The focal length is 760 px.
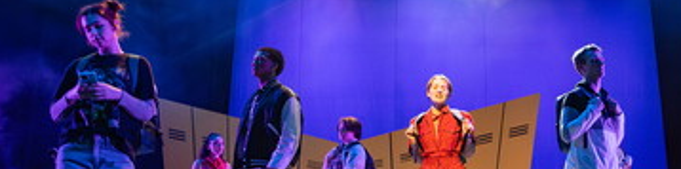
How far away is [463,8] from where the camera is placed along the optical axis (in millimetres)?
8311

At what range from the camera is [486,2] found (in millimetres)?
8274

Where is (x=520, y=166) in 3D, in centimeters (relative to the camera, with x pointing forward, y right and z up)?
(689, 165, -75)

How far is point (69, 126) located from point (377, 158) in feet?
16.1

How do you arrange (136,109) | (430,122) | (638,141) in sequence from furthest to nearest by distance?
(638,141) > (430,122) > (136,109)

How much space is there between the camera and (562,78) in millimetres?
7918

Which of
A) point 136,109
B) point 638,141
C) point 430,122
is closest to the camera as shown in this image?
point 136,109

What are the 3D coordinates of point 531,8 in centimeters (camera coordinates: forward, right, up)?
(820, 210, 84)

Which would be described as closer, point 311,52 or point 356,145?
point 356,145

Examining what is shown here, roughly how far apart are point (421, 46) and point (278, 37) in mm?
1588

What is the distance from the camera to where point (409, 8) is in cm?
843

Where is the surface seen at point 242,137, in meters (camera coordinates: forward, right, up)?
(3.74, -0.46, -0.26)

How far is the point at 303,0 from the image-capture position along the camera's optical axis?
340 inches

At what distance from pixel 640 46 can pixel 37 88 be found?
579cm

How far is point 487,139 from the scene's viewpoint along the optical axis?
712 centimetres

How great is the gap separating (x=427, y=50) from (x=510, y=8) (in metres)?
1.03

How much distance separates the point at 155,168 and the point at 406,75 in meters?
2.77

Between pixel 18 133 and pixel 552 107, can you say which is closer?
pixel 18 133

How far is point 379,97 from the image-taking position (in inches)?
325

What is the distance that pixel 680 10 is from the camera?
6.98 metres

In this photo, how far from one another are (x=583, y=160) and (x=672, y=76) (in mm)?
3666

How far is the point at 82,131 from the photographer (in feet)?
9.73
